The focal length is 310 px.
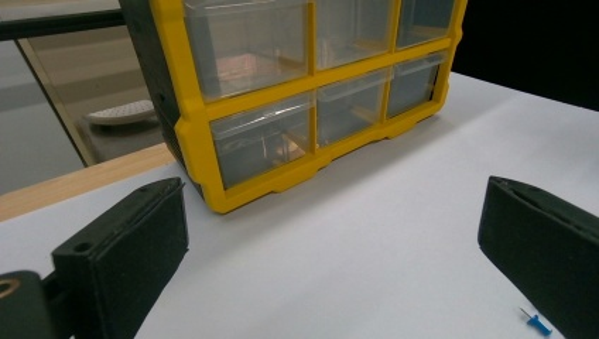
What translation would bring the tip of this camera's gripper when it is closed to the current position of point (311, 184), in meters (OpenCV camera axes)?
(0.004, 0.010, 0.247)

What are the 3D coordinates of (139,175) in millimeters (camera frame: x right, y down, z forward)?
(-204, 8, 387)

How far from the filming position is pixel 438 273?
260 millimetres

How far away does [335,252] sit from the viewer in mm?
281

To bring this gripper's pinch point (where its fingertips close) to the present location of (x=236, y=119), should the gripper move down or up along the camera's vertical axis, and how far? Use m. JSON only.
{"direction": "up", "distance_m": 0.053}

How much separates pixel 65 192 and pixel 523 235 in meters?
0.480

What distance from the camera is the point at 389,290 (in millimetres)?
249

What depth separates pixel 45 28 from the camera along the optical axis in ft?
2.670

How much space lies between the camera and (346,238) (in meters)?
0.294

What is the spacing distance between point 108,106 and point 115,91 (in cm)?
7.3

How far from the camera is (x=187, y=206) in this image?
13.21 inches

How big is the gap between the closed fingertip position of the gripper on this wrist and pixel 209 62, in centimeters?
17.9

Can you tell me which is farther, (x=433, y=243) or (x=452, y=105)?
(x=452, y=105)

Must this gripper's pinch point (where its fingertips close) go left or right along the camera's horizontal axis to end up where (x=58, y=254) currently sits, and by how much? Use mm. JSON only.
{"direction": "left", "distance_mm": 53}

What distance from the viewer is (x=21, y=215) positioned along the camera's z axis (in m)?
0.332

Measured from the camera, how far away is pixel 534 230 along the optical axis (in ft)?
0.235

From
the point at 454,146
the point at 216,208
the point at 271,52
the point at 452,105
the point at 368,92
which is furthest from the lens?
the point at 452,105

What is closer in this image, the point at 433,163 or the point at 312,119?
the point at 312,119

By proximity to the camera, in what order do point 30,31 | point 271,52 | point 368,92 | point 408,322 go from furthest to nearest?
point 30,31, point 368,92, point 271,52, point 408,322

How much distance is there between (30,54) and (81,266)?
1.386m

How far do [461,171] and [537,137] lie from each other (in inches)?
6.20

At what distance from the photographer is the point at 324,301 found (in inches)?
9.53

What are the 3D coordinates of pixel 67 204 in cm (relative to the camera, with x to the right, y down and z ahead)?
(-26.5, 3.9, 34.5)

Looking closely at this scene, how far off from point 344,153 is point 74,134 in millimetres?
1275

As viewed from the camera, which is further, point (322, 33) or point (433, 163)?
point (433, 163)

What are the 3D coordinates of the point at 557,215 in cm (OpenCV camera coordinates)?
(5.7, 1.0, 6.7)

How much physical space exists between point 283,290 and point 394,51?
0.298m
